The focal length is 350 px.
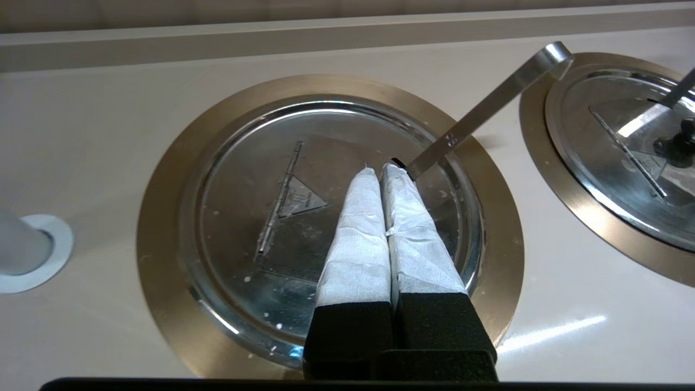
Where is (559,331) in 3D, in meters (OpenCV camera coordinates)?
(0.160, 0.100, 0.264)

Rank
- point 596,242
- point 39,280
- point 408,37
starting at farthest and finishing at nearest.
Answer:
point 408,37 > point 596,242 > point 39,280

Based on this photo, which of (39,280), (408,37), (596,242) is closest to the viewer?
(39,280)

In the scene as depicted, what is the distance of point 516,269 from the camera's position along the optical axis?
282mm

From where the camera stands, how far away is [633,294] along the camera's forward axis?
28.2 centimetres

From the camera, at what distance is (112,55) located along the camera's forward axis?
0.34 meters

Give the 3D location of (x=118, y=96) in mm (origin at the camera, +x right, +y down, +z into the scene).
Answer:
(-213, -96, 326)

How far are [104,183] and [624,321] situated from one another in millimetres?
423

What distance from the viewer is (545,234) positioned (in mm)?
303

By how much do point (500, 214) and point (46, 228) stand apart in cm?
35.3

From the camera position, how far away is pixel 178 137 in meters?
0.30

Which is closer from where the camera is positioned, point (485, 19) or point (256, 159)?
point (256, 159)

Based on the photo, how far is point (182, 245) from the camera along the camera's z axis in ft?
0.84

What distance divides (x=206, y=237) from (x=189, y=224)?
1.6cm

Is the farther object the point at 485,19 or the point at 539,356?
the point at 485,19

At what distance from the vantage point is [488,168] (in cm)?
32.5

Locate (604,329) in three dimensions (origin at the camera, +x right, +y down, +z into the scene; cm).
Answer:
(19.6, 10.0, 26.7)

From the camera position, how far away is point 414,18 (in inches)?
15.31

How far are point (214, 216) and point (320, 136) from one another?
0.12 m

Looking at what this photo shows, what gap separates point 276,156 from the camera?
308 mm

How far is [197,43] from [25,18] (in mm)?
145

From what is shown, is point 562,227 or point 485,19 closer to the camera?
point 562,227

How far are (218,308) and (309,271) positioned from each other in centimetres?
6.6
